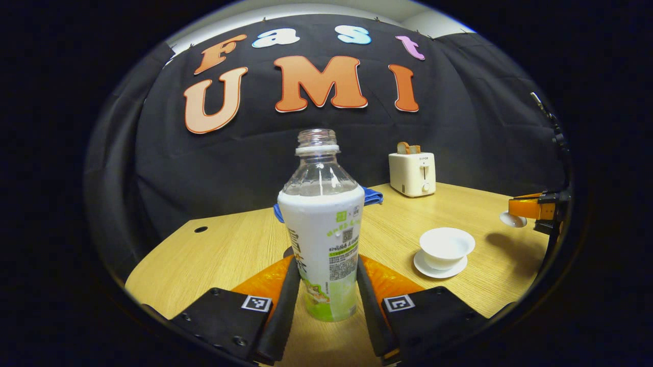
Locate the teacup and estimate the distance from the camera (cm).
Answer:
(447, 246), 18.6 cm

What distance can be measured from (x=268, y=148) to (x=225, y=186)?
257 millimetres

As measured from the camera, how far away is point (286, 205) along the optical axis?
95 millimetres

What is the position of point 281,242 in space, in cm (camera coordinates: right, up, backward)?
(-10.7, -15.1, -35.7)

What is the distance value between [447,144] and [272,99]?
1.028 m

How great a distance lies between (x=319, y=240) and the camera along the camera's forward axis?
0.095 m

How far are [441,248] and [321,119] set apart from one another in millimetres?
640

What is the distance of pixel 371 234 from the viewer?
0.362 metres

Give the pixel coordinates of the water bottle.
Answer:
(322, 224)

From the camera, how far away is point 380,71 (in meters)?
0.609

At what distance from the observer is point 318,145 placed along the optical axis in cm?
9.9

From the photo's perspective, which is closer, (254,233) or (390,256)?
(390,256)

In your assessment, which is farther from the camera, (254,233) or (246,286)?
(254,233)

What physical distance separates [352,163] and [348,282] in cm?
64.6

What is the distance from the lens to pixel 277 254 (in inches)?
12.08

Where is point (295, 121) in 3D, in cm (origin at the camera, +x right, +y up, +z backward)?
(-12.5, 30.0, -59.9)

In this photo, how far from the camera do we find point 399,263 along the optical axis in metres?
0.236

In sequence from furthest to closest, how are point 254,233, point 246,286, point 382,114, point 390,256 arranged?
1. point 382,114
2. point 254,233
3. point 390,256
4. point 246,286

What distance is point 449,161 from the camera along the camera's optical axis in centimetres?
81.2
